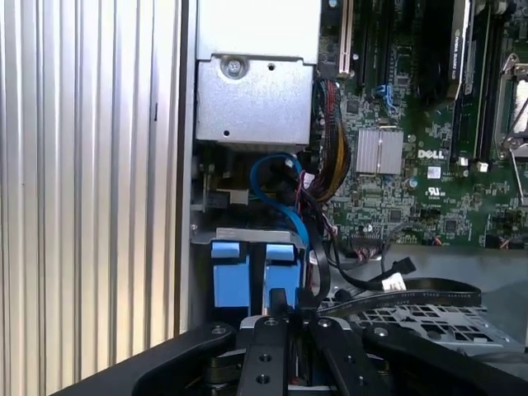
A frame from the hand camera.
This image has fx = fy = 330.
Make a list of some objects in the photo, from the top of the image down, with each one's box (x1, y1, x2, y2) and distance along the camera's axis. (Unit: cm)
1. green motherboard: [326, 0, 528, 248]; 32.8 cm
2. black graphics card: [417, 0, 471, 108]; 25.5 cm
3. silver metal power supply: [196, 0, 321, 152]; 17.5 cm
4. multicolored wire bundle: [308, 79, 351, 203]; 24.7 cm
5. blue cable: [375, 84, 397, 111]; 30.3 cm
6. silver heatsink: [356, 129, 403, 175]; 31.4 cm
7. blue cable: [250, 153, 309, 252]; 23.7 cm
8. black cable: [305, 220, 331, 304]; 23.6 cm
9. black cable: [380, 223, 436, 272]; 33.0 cm
10. black cable: [332, 235, 384, 291]; 32.3 cm
11. black cable: [326, 239, 361, 271]; 32.6 cm
12. black cable: [349, 257, 417, 299]; 30.3 cm

